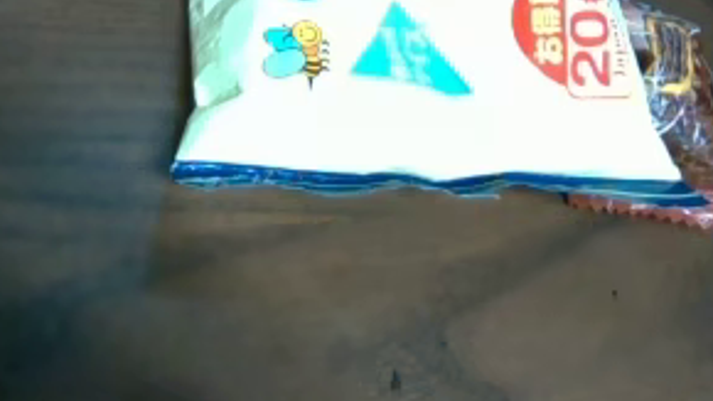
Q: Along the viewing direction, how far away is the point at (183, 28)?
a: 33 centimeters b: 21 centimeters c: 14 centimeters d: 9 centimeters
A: b
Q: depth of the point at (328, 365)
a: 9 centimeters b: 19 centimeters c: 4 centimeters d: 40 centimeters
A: b
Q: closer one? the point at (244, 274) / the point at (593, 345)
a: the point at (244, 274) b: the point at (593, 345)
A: a
